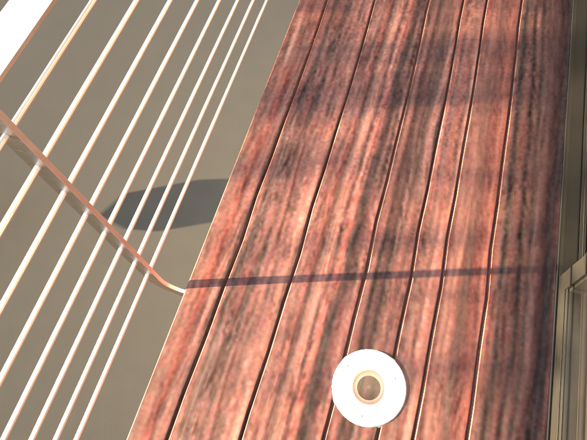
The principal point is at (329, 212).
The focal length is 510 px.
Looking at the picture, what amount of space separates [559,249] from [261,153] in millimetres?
858

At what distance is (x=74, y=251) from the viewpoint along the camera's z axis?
10588mm

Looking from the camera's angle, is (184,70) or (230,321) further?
(230,321)

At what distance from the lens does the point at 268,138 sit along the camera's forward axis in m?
1.51

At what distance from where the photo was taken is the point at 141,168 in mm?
11312

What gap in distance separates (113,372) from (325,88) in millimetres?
9630

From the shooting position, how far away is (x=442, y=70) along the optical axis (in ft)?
5.29

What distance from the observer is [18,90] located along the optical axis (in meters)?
12.3

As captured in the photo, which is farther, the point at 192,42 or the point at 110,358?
the point at 192,42

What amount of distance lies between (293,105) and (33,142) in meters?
12.2

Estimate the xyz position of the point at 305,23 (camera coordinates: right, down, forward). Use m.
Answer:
(-0.08, -0.64, 1.71)

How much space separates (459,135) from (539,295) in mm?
512

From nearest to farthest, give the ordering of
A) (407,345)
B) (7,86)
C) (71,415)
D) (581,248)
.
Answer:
(407,345)
(581,248)
(71,415)
(7,86)

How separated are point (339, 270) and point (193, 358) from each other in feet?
1.38

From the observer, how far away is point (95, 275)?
10.4 meters

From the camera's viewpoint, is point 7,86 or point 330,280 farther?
point 7,86

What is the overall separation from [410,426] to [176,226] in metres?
10.2

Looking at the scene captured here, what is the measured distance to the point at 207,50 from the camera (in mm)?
12565

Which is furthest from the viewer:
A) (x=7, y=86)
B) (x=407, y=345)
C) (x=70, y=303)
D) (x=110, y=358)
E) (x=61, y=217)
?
(x=7, y=86)

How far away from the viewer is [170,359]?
1225 mm

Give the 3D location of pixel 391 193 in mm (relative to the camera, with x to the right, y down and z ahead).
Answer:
(174, -53, 1418)

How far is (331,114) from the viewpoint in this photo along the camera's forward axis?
1.54 metres

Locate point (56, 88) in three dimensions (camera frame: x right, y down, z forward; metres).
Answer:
(-6.59, -3.00, 12.26)
